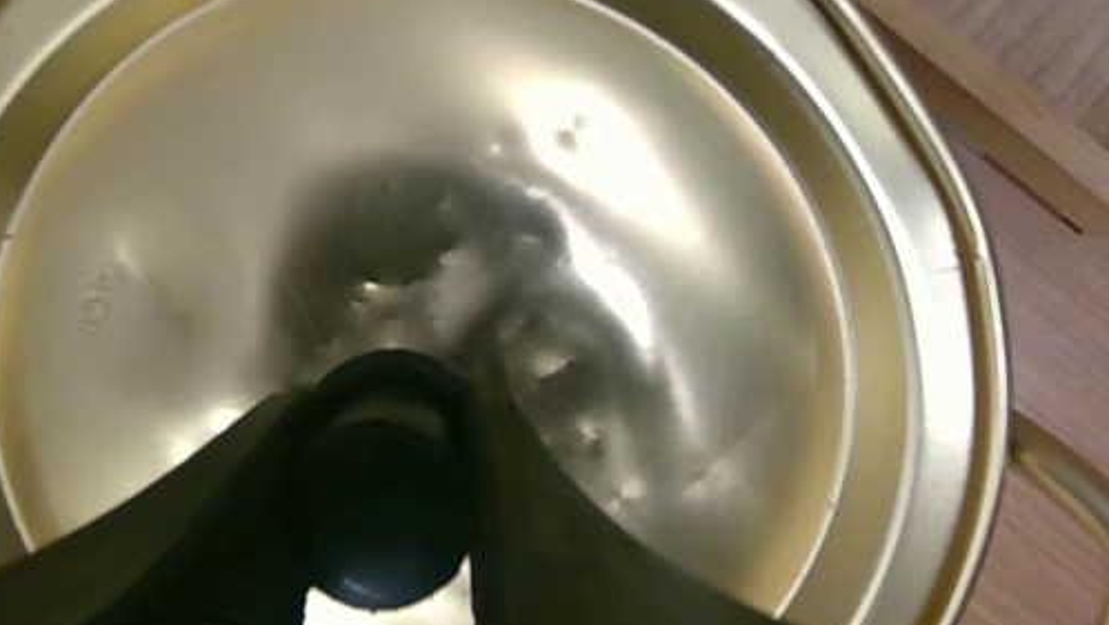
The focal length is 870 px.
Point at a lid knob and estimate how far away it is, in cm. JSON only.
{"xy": [392, 510], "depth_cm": 10.4}
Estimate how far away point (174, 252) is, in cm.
13.1
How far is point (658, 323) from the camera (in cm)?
12.9
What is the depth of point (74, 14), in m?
0.121
